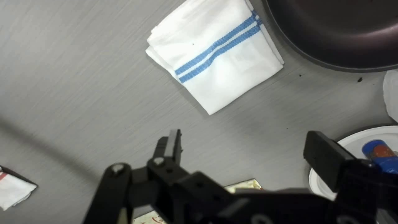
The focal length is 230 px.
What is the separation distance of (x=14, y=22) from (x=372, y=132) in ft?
2.007

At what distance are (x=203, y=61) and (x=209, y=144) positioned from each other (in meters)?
0.181

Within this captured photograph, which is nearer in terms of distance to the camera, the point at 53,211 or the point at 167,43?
the point at 167,43

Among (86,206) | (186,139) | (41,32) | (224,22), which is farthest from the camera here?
(86,206)

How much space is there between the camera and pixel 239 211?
76 millimetres

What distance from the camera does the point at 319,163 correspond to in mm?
144

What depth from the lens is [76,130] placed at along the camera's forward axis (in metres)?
0.454

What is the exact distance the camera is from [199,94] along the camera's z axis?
38.0 cm

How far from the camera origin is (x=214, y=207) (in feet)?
0.267

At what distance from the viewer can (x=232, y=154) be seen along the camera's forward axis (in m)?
0.471

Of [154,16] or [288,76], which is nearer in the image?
[154,16]

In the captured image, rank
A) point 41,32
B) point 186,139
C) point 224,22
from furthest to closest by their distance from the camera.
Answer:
point 186,139 > point 41,32 > point 224,22

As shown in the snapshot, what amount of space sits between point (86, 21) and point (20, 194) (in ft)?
1.648

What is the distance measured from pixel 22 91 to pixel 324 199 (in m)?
0.491

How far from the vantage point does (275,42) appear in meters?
0.342

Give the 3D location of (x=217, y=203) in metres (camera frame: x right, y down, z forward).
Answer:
(0.007, 0.033, 0.083)

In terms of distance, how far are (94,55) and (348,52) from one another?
1.238 ft

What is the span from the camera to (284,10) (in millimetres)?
301

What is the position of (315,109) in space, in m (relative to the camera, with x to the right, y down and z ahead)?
(0.204, -0.005, 0.402)

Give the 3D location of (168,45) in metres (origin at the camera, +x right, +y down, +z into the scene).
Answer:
(-0.046, -0.099, 0.339)

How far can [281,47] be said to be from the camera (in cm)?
34.5

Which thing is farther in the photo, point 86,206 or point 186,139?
point 86,206

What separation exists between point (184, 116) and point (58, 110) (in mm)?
237
